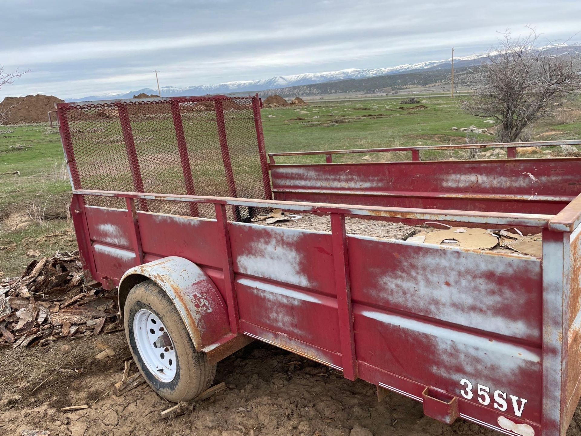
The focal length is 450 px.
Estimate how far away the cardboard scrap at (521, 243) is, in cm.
286.7
